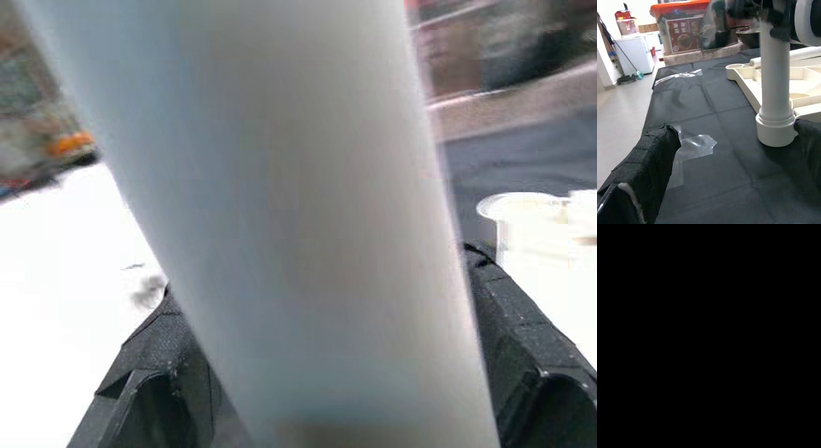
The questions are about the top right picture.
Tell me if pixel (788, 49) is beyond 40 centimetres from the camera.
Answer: no
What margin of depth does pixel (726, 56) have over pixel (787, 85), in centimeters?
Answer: 64.6 centimetres
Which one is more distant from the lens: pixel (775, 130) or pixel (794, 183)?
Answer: pixel (775, 130)
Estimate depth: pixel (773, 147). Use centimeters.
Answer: 26.6 centimetres
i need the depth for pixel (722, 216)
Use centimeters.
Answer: 18.7 centimetres
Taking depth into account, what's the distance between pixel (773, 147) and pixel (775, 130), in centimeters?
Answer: 3.2 centimetres
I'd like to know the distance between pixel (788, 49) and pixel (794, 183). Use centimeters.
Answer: 15.3 centimetres
